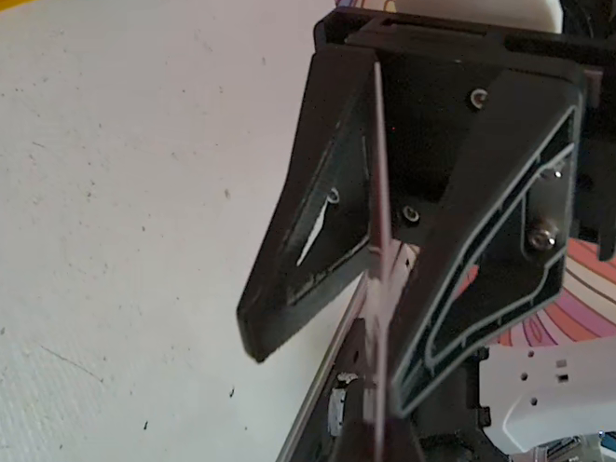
Need the closer of the spot at pixel [565, 369] and the spot at pixel [597, 278] to the camera.
Options: the spot at pixel [565, 369] | the spot at pixel [597, 278]
the spot at pixel [565, 369]
Report the point-to-point distance between the spot at pixel [109, 185] and the spot at pixel [196, 161].
Options: 8.4 cm | 18.3 cm | 39.8 cm | 86.6 cm
8.4 cm
camera to the spot at pixel [8, 336] distance pls
Options: 29.1 cm | 18.7 cm
29.1 cm
Work out how far the spot at pixel [8, 336] is from the spot at pixel [489, 95].
Options: 22.9 cm | 2.3 cm | 4.9 cm | 10.6 cm
22.9 cm
Depth reading at the spot at pixel [489, 95]?
Options: 9.1 cm | 16.2 cm
16.2 cm
